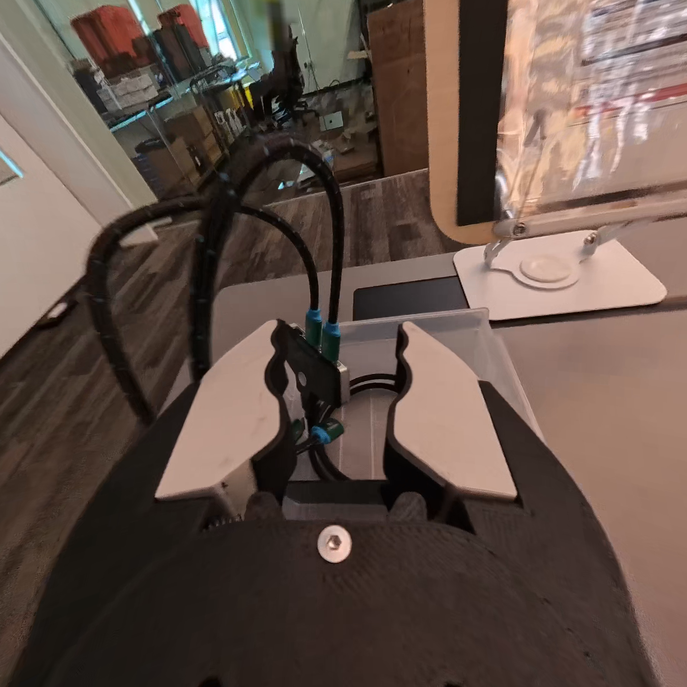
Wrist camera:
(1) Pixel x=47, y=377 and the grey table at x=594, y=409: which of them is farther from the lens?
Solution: pixel x=47, y=377
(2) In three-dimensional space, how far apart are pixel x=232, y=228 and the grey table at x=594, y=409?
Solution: 2.77 metres
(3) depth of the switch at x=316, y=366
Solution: 0.25 metres
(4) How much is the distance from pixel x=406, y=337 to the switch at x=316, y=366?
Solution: 0.14 metres
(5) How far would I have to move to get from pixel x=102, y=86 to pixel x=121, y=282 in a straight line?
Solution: 1.63 metres
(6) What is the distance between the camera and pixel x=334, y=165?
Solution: 2.60 metres
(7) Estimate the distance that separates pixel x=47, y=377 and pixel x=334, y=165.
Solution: 2.62 metres
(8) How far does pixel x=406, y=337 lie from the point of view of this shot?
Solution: 0.11 metres
